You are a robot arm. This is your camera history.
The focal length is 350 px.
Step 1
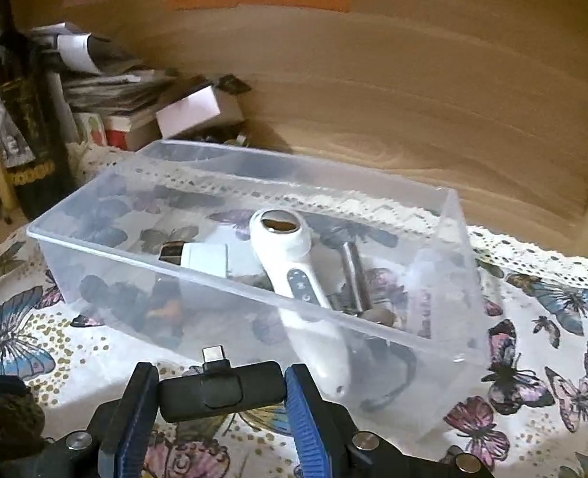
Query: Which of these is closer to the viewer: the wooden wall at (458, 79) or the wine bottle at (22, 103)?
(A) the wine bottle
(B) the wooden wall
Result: (A) the wine bottle
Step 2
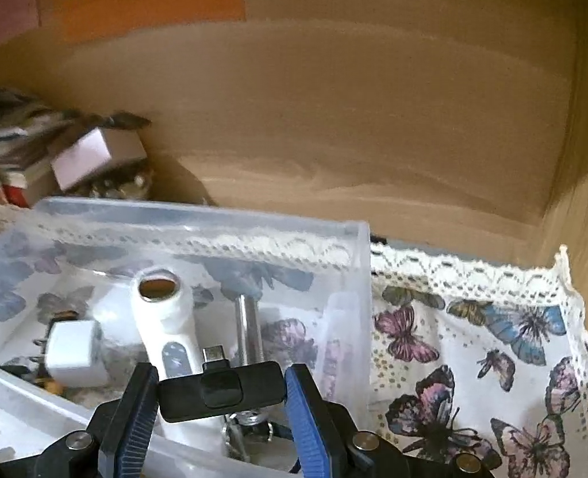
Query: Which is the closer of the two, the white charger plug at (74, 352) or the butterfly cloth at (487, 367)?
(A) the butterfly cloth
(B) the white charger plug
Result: (B) the white charger plug
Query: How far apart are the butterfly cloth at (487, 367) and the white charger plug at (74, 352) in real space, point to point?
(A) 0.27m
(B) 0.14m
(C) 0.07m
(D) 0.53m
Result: (A) 0.27m
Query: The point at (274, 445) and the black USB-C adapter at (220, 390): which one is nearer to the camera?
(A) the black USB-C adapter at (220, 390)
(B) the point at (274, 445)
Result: (A) the black USB-C adapter at (220, 390)
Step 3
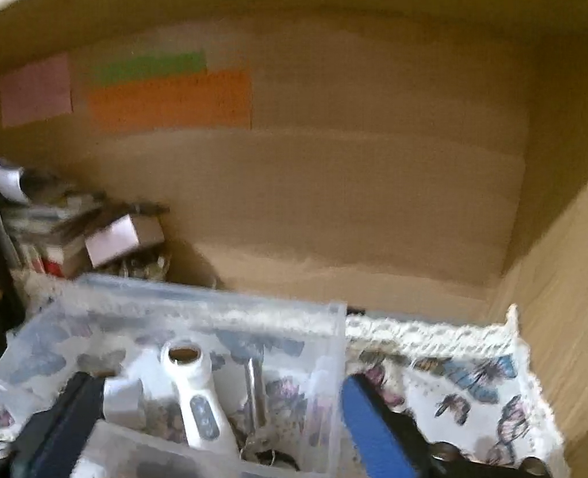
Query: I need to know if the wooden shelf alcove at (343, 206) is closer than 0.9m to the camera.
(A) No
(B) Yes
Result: (B) Yes
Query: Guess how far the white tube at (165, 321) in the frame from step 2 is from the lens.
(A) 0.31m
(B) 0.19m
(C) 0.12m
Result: (B) 0.19m
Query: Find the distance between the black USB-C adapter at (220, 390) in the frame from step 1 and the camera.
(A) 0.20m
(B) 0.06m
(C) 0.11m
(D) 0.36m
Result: (C) 0.11m
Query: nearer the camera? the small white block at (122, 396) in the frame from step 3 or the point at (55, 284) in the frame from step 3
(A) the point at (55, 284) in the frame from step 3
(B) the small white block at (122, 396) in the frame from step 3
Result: (B) the small white block at (122, 396) in the frame from step 3
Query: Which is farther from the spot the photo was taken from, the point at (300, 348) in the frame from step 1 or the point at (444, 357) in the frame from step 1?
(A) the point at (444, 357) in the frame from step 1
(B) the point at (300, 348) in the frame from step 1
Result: (B) the point at (300, 348) in the frame from step 1
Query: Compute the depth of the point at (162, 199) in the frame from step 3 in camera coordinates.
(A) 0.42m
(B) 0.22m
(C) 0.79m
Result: (A) 0.42m
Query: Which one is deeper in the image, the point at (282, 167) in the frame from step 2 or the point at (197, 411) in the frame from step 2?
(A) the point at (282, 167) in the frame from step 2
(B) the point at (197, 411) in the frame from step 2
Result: (A) the point at (282, 167) in the frame from step 2
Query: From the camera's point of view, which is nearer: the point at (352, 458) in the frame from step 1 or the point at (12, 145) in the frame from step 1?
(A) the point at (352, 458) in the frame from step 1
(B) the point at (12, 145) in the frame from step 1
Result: (A) the point at (352, 458) in the frame from step 1
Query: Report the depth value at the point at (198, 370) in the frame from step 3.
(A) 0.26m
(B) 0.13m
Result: (A) 0.26m
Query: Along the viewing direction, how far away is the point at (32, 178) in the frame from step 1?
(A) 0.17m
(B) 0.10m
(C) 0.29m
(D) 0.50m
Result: (C) 0.29m
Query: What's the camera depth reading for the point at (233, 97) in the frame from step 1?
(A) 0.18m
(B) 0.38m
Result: (B) 0.38m
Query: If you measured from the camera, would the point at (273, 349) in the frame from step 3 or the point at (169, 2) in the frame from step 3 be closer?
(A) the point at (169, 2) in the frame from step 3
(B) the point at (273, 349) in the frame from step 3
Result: (A) the point at (169, 2) in the frame from step 3
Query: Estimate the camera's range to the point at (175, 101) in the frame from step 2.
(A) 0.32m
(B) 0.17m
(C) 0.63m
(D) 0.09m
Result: (A) 0.32m
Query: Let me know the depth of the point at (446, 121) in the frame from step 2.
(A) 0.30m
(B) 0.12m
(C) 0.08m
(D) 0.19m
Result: (A) 0.30m
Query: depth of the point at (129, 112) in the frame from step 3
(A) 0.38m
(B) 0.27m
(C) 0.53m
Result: (A) 0.38m
